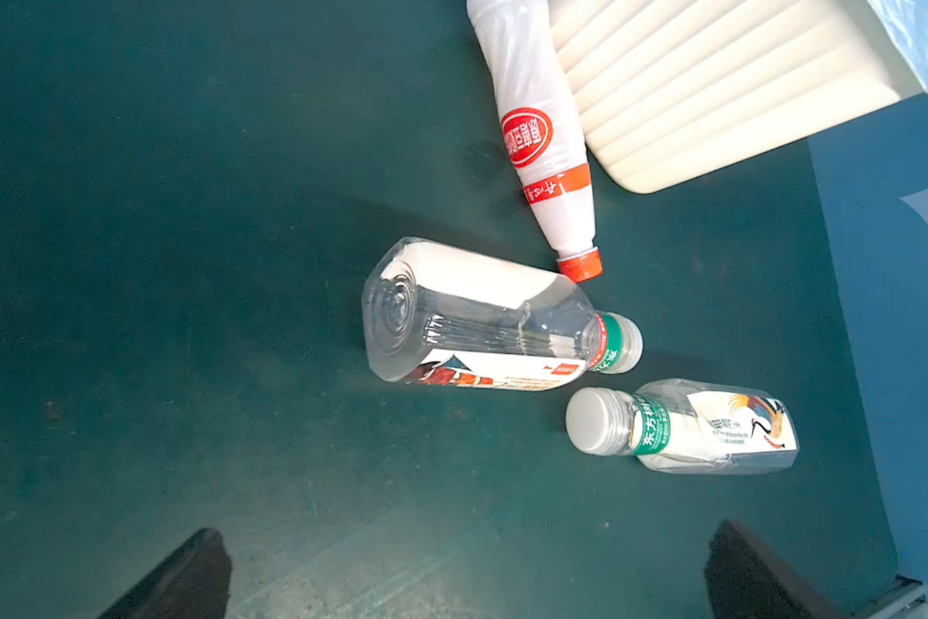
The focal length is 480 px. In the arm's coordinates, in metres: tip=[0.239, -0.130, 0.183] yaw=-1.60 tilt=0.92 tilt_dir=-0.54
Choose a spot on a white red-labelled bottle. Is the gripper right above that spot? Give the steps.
White red-labelled bottle: at (507, 3)
Going straight down, the gripper lands at: (266, 471)
Error right in the image: about 0.104 m
Error up in the image: about 0.264 m
Image right, in the arm's axes = (cos(yaw), sin(yaw)) = (cos(-1.60), sin(-1.60)) = (-0.029, -1.000)
Image up, in the arm's axes = (-sin(yaw), cos(yaw)) = (1.000, -0.029)
Move = error right * image right + error up * image up = 0.104 * (-0.029, -1.000) + 0.264 * (1.000, -0.029) = (0.261, -0.112) m
New position = tip + move = (0.239, -0.130) + (0.261, -0.112) = (0.500, -0.242) m
Length of the move = sqrt(0.261^2 + (-0.112)^2) = 0.284 m
Lined up (within 0.02 m)? 0.284 >= 0.02, so no
